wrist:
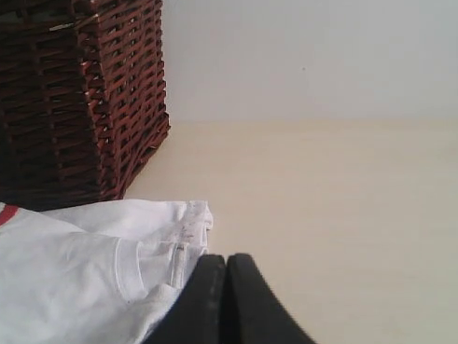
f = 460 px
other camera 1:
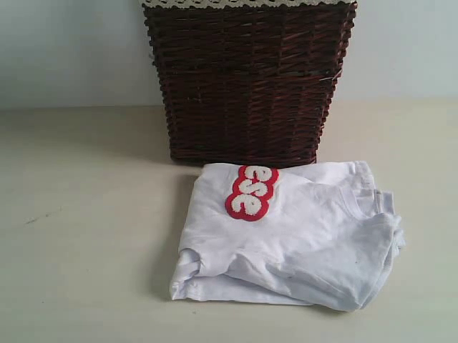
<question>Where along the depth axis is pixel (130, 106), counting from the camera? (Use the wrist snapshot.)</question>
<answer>19.7 inches</answer>
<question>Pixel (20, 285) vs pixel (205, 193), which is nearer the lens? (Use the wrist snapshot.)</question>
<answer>Pixel (20, 285)</answer>
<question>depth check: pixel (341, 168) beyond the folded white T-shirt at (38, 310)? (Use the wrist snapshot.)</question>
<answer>Yes</answer>
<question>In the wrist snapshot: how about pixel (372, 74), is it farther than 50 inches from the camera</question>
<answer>No</answer>
